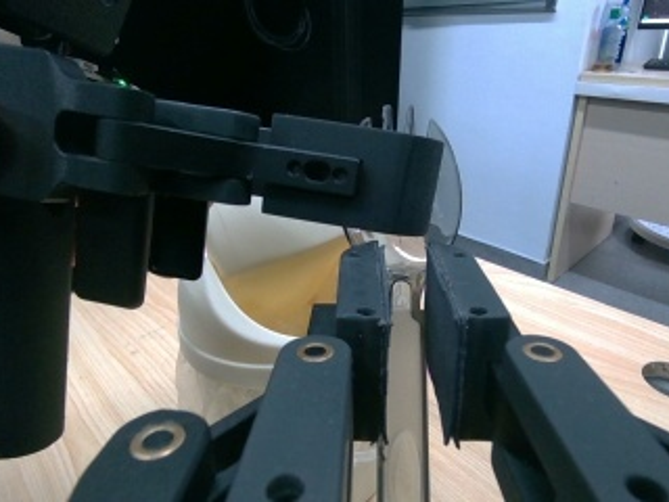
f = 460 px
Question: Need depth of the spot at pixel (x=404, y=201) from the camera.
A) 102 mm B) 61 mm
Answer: A

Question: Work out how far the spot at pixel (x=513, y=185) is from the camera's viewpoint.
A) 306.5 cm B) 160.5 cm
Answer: B

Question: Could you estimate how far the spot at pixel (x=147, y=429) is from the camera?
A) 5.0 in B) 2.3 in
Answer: B

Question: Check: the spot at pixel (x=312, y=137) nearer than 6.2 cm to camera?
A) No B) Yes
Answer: A

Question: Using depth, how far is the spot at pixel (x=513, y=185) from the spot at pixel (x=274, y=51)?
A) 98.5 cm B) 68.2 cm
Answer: A

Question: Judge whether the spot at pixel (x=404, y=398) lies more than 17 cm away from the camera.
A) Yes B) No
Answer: B

